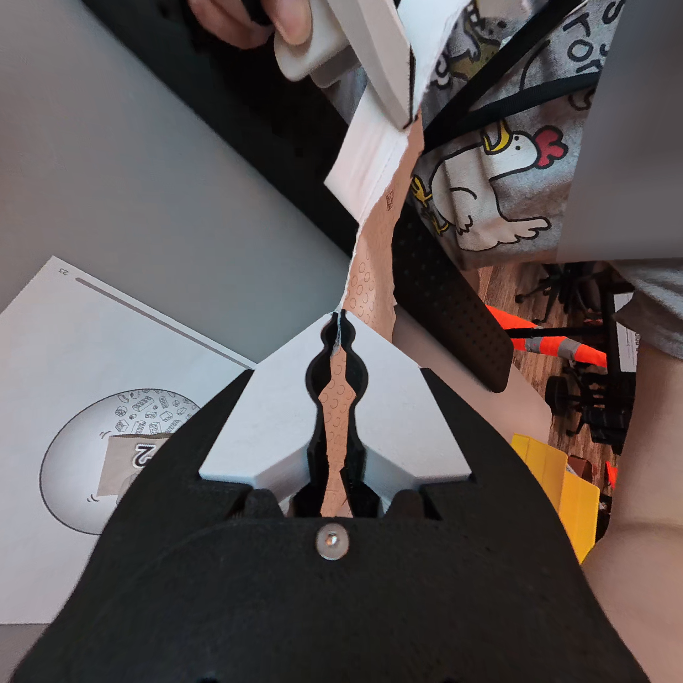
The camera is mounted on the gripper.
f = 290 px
Q1. Looking at this photo, what's the depth of the surface at (420,291)? (in cm) Round it. Answer in JSON.
A1. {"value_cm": 33}

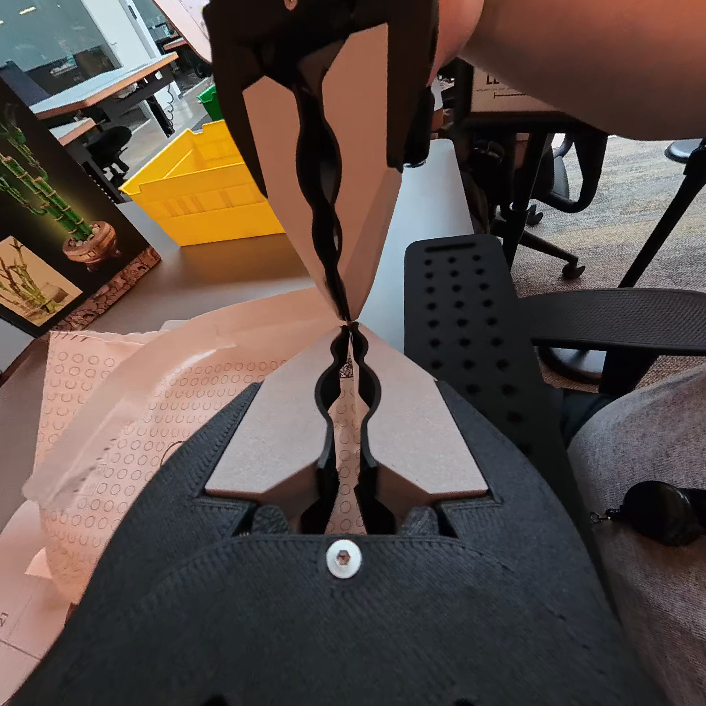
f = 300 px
Q2. Looking at this photo, what's the depth of the surface at (659,441)? (in cm) Round it. Answer in JSON.
A2. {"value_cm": 19}

